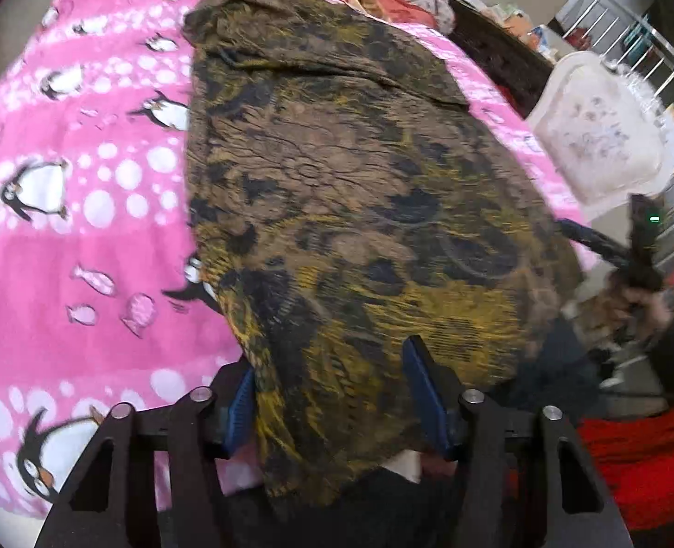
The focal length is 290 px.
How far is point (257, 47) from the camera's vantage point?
0.209 metres

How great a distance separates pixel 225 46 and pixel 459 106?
0.353 meters

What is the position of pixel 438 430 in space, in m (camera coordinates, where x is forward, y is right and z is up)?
(0.068, 0.029, -0.044)

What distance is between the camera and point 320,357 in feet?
0.423

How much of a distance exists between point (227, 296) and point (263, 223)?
0.047 m

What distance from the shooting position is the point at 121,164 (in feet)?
0.409

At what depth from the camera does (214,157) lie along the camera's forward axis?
151 mm

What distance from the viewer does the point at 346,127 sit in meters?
0.216

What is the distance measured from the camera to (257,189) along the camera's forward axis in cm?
15.4

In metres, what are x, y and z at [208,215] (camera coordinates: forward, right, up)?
(0.135, -0.066, 0.030)

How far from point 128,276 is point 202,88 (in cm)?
16.0

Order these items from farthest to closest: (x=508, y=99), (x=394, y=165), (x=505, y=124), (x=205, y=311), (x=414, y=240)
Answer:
1. (x=508, y=99)
2. (x=505, y=124)
3. (x=394, y=165)
4. (x=414, y=240)
5. (x=205, y=311)

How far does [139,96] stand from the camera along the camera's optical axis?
148mm

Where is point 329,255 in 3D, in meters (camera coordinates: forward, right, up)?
(0.155, -0.004, 0.010)

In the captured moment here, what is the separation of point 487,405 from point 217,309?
11.5cm

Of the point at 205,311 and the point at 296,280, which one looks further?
the point at 296,280

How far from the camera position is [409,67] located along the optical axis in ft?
1.139

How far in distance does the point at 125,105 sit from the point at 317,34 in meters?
0.270

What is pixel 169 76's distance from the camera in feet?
0.553

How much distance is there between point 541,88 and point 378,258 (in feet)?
4.441

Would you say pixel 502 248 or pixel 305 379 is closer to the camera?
pixel 305 379

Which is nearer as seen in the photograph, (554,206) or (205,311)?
(205,311)

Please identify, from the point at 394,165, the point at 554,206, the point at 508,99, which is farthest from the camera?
the point at 508,99
